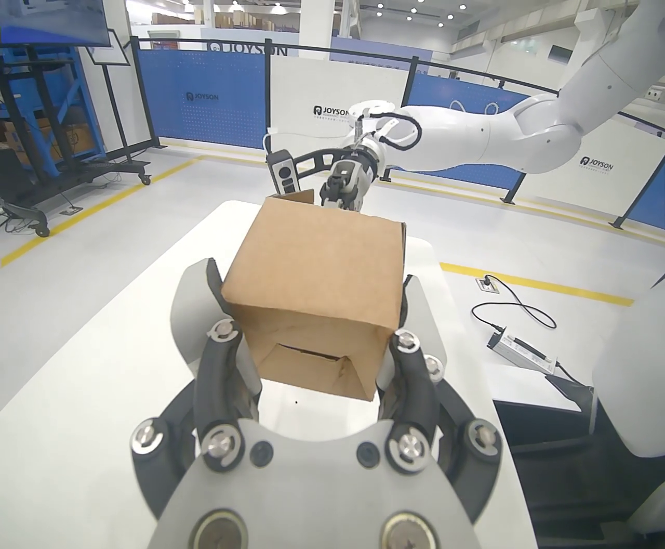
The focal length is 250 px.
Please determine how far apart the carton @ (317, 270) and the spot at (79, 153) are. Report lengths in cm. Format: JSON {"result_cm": 320}
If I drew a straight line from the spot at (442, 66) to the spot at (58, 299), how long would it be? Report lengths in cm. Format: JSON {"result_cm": 341}
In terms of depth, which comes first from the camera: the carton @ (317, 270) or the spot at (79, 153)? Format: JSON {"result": "carton @ (317, 270)"}
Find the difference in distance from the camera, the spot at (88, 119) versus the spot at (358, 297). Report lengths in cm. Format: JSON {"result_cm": 206}
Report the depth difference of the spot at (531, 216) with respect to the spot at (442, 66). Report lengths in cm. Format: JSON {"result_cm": 34}
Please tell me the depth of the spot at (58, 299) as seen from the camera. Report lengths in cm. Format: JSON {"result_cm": 111}
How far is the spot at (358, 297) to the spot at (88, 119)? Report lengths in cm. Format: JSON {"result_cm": 337}
